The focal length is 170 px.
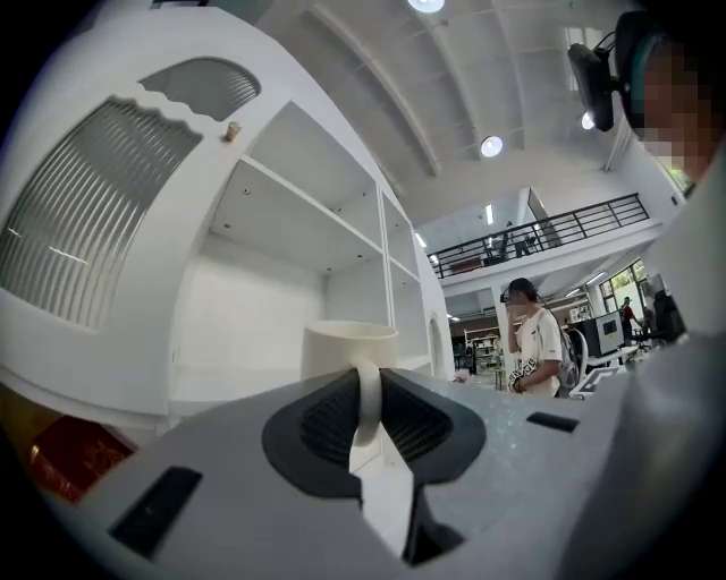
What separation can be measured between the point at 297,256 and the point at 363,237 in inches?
7.68

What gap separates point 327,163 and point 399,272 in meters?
0.45

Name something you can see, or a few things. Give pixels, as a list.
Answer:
- person (533, 340)
- cup (347, 349)
- handle (366, 397)

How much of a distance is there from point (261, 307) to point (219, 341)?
12.9 centimetres

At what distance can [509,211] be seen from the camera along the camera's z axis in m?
4.47

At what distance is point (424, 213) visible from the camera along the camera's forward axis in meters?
4.77

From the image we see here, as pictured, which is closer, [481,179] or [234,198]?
[234,198]

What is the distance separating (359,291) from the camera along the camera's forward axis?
1.605 feet

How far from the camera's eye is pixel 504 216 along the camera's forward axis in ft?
15.49

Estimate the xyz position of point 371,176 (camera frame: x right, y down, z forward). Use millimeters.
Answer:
(24, -403, 546)

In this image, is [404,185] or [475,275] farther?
[404,185]

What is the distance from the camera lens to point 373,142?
3513 mm

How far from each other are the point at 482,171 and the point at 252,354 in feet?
19.90

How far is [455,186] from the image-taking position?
13.771 ft

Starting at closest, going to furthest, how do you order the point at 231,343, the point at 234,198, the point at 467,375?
the point at 234,198
the point at 231,343
the point at 467,375

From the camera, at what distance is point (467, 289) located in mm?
3666

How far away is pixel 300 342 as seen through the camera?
1.502 feet

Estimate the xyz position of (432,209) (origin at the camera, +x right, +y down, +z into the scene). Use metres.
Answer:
(2.030, -2.388, 4.642)
